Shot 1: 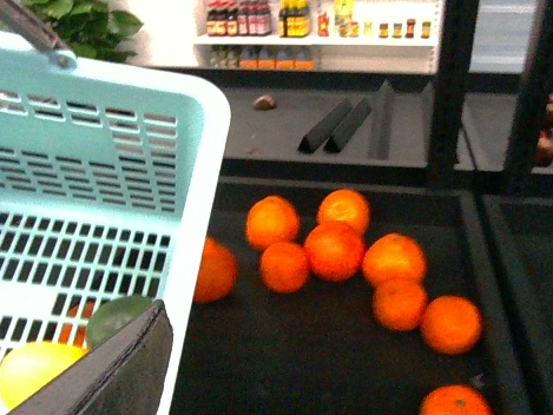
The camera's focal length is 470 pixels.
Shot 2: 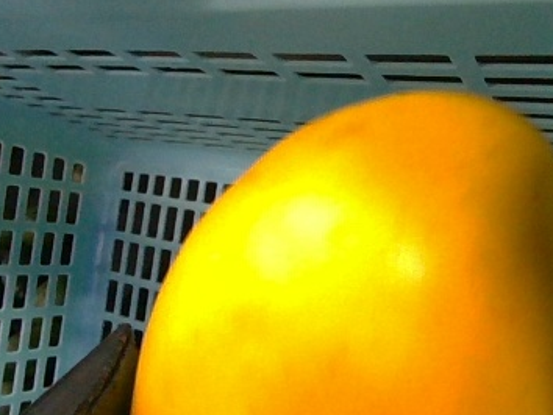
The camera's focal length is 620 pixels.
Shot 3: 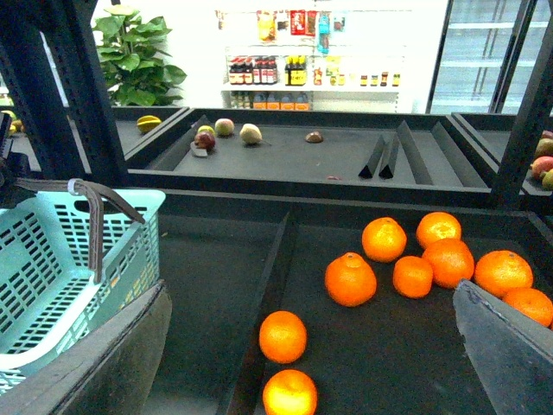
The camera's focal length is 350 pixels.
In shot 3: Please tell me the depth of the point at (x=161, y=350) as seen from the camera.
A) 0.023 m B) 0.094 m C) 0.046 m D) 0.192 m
B)
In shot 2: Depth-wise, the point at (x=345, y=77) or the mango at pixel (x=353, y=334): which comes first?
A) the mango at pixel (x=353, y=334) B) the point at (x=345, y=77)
A)
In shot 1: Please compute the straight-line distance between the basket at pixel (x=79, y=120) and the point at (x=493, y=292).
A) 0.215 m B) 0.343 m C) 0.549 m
C)
